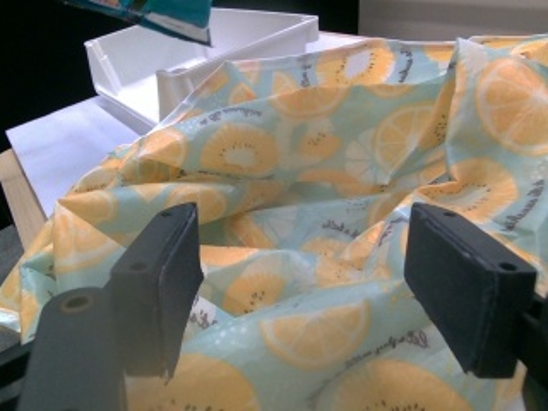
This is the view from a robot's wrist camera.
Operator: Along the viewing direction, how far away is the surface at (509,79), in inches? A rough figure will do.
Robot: 7 inches.
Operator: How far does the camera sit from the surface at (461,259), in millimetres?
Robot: 76 millimetres.
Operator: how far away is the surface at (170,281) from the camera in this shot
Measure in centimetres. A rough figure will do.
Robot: 8 centimetres.
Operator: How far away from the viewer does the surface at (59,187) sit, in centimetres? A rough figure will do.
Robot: 37 centimetres.
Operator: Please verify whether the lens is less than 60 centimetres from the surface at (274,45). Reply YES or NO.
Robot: YES.
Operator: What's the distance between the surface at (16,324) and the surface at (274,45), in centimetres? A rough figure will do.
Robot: 34 centimetres.
